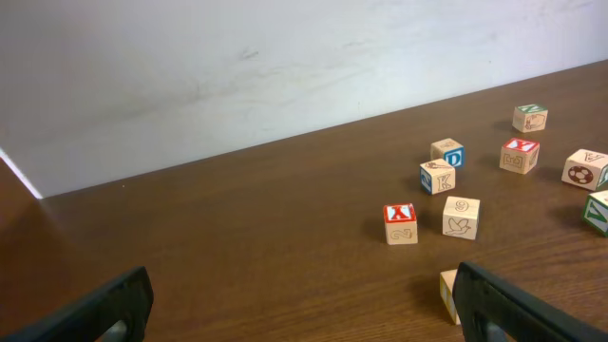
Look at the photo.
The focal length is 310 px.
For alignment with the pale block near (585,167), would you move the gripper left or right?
Right.

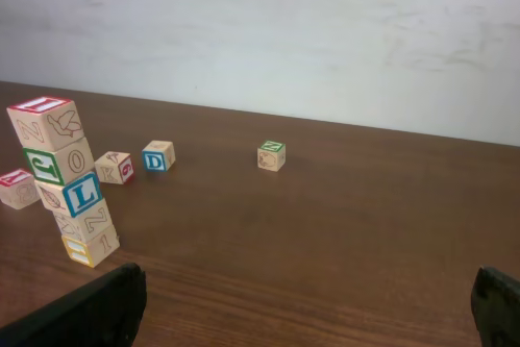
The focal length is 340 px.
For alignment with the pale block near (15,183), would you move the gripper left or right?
Left.

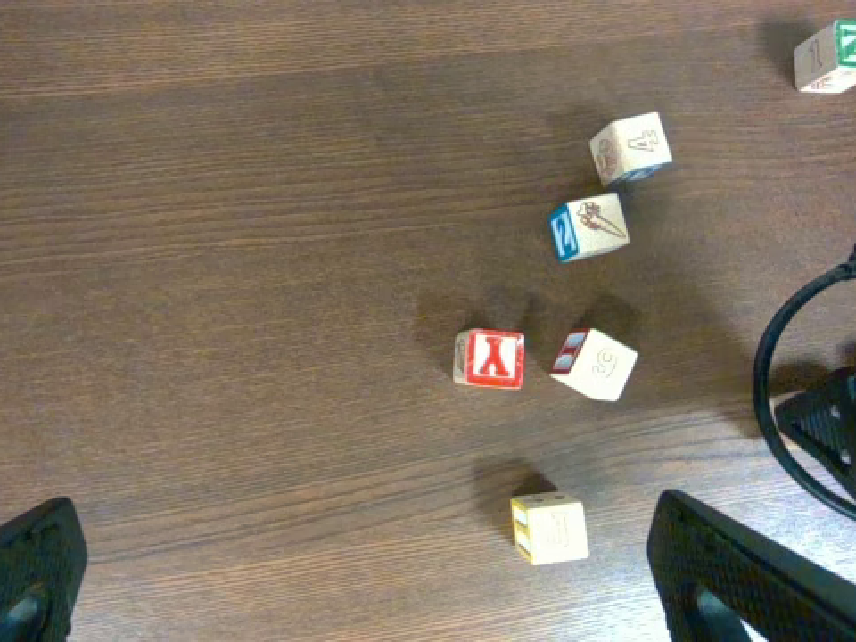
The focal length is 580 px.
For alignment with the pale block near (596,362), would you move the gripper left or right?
Right.

